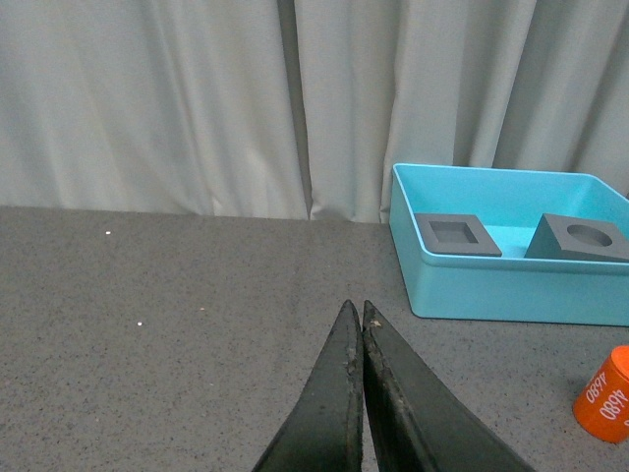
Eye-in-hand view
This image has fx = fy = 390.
Is it the case that point (262,223) lies farther from the camera than point (433,71)?
Answer: yes
Is distance camera to point (477,409) smaller than 60 cm?
Answer: yes
What is the true 3D distance from point (141,56) to point (280,405), in cm? Round it.
Answer: about 48 cm
